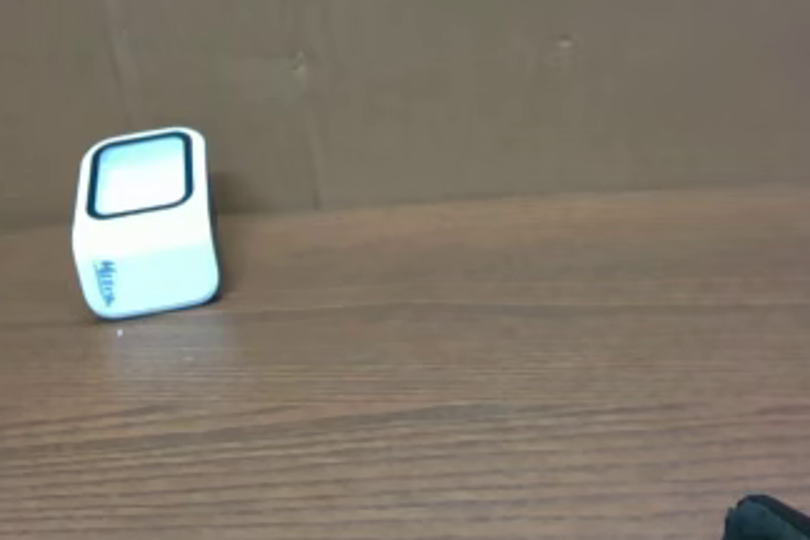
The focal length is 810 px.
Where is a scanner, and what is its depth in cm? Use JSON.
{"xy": [148, 221], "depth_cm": 51.6}
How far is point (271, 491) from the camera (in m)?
0.37
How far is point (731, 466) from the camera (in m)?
0.35
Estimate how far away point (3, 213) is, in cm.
73.3
